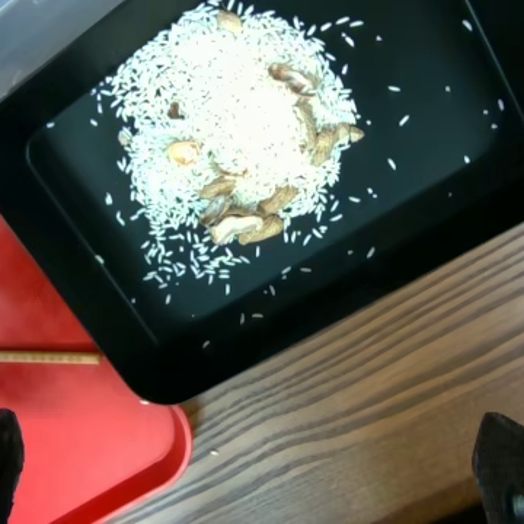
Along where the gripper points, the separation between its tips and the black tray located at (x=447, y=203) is 18.1 centimetres.
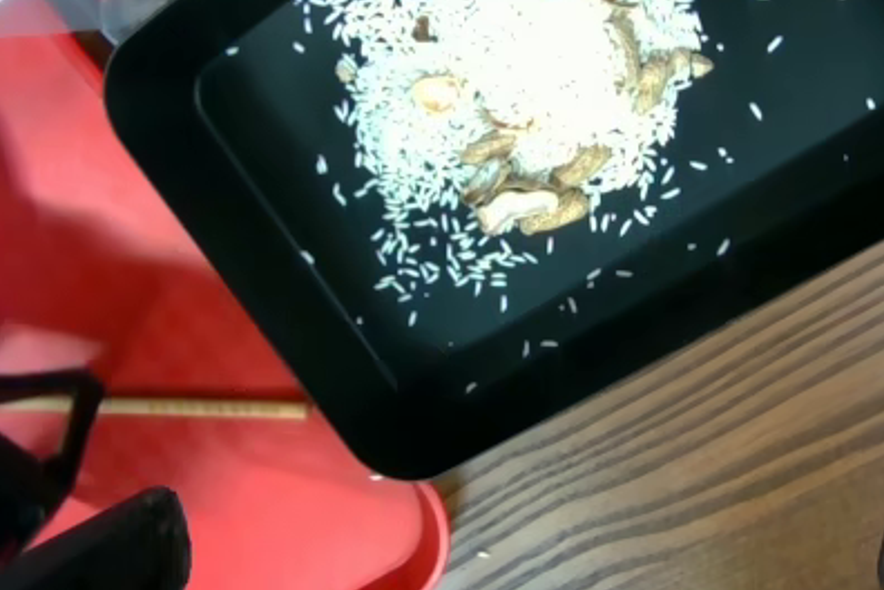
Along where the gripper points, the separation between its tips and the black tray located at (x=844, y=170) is 18.1 centimetres.
